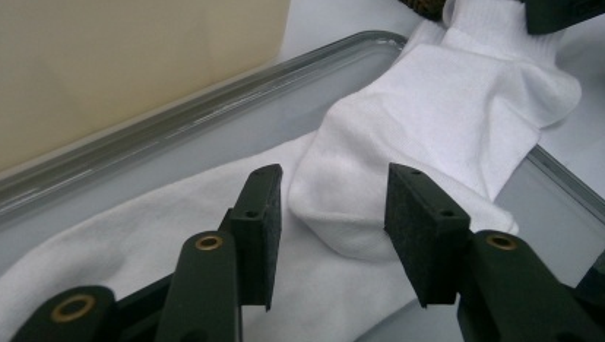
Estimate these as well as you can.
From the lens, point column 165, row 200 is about 4.5in away.
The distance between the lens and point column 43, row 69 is 4.0in.
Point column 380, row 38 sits 7.9in from the camera.
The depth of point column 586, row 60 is 8.7in.
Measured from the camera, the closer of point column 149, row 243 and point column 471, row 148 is point column 149, row 243.
